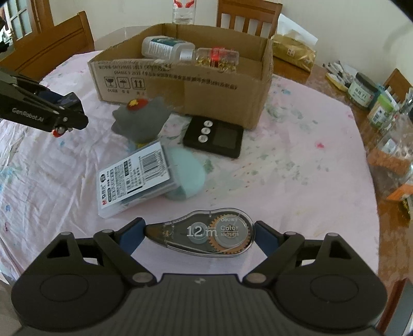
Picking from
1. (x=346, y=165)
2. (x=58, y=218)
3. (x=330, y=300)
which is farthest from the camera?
(x=346, y=165)

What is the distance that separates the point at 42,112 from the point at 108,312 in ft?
0.523

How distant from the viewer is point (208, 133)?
230 mm

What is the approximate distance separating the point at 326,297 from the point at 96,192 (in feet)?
0.703

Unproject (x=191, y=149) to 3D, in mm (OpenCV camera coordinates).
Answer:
(-10, -33, 226)

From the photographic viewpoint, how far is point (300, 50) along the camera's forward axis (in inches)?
14.34

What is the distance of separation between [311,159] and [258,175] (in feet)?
0.289

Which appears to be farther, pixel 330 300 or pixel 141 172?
pixel 141 172

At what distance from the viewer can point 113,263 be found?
6.2 cm

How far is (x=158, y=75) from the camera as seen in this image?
0.686ft

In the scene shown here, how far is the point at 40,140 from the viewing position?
0.736ft

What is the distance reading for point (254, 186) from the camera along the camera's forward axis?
7.99 inches

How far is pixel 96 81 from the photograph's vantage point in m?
0.234

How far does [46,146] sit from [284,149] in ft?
1.118

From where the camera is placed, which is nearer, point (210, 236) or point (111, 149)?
point (210, 236)

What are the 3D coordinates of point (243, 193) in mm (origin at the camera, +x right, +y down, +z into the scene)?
(45, 18, 197)

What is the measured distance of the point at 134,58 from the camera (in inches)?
12.20
